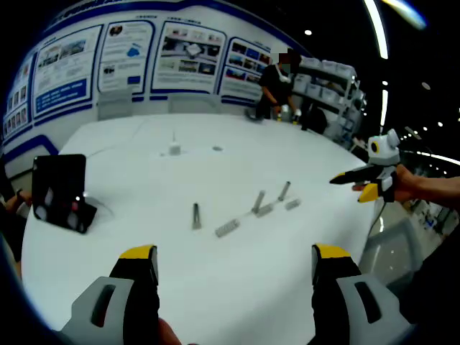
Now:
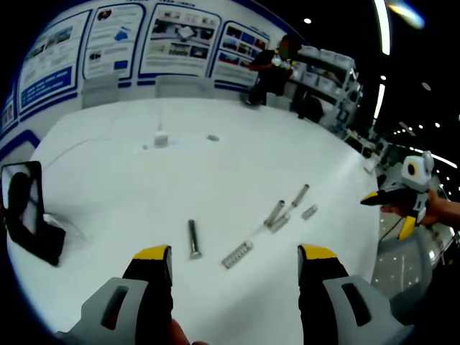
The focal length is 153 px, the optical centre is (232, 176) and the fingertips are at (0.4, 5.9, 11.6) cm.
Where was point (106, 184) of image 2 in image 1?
[130, 179]
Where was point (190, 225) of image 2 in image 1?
[195, 206]
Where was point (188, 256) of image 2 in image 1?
[191, 228]
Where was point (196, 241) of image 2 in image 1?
[198, 216]
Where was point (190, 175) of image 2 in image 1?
[198, 175]
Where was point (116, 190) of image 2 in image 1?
[138, 184]
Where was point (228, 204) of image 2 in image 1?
[225, 195]
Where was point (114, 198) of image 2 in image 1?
[137, 189]
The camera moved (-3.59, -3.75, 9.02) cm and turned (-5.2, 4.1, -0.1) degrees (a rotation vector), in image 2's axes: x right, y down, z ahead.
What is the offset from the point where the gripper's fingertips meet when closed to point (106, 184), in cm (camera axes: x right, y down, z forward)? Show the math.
In image 1: (130, 179)
Lens distortion: too large to triangulate
Estimated depth ≈ 21.9 cm
Right of the camera ≈ -24.1 cm
Down from the camera ≈ 1.6 cm
From the fingertips = (right, down, depth) - fingertips = (-24.1, 1.6, 21.9) - (0.4, 5.9, 11.6) = (-24.5, -4.3, 10.3) cm
Between the fingers? no
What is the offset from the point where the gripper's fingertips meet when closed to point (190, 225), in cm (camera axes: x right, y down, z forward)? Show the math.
In image 1: (195, 206)
Lens distortion: small
Corrected for the turn = (195, 206) rotated by (5.2, -4.1, 0.1) degrees = (184, 192)
Disparity in y = 192 - 225 = -33 px
Pixels from centre = 192 - 176 = 16 px
Depth = (focal length * move down - pixels from centre * move ahead) / disparity = (153 * (-3.75) - 16 * 9.02) / (-33) = (-573.75 - 144.32) / (-33) = -718.07 / (-33) = 21.8 cm
Right of the camera ≈ -6.3 cm
Down from the camera ≈ 7.5 cm
From the fingertips = (right, down, depth) - fingertips = (-6.3, 7.5, 21.8) - (0.4, 5.9, 11.6) = (-6.7, 1.6, 10.2) cm
Between the fingers? no
